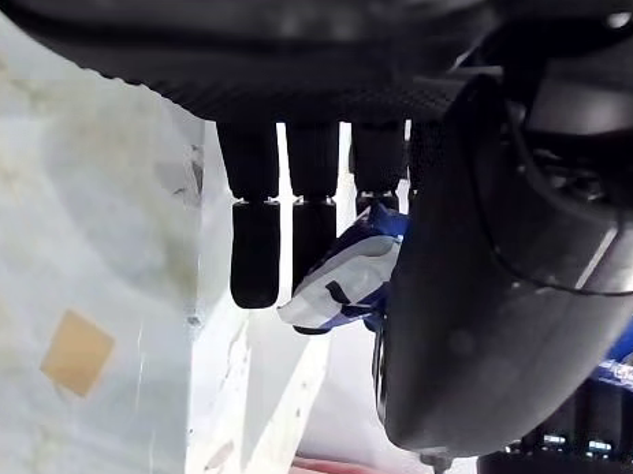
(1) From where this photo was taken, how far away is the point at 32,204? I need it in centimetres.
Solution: 18.0 cm
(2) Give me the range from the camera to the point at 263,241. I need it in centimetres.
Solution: 15.8 cm
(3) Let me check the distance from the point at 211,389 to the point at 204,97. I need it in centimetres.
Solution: 17.2 cm
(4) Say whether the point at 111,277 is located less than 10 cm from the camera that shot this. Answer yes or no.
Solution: no
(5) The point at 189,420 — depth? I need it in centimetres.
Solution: 19.7 cm
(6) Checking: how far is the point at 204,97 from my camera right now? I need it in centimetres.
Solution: 8.2 cm
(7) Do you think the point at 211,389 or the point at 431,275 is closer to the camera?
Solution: the point at 431,275
